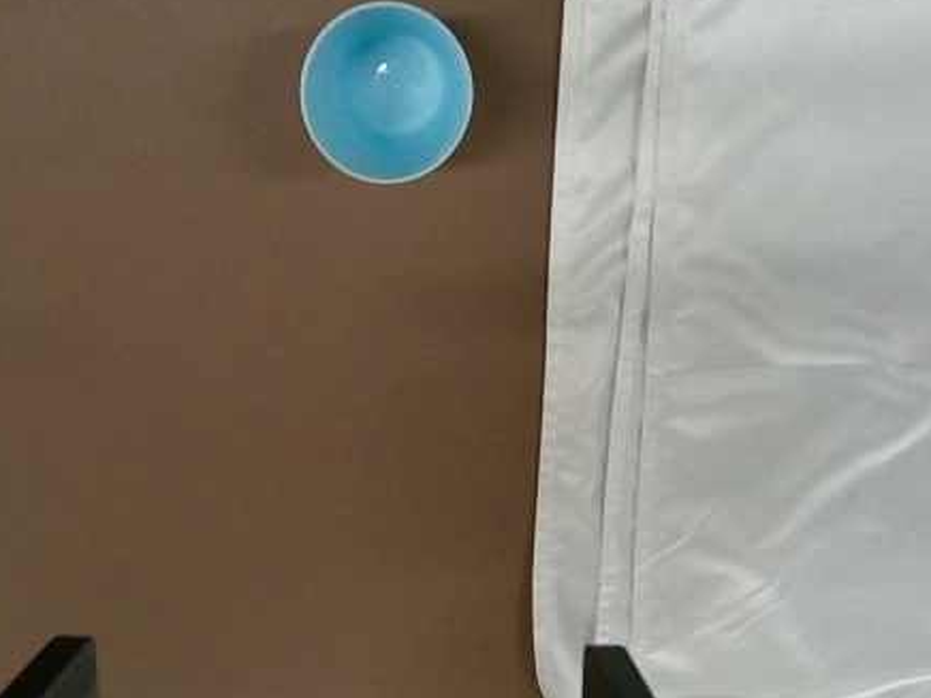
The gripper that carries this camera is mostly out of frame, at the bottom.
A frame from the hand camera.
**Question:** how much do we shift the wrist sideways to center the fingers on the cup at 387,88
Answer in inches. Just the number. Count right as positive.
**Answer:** 0.3

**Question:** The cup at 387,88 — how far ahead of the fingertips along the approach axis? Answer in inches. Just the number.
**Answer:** 11.2

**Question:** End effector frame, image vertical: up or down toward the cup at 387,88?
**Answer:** up

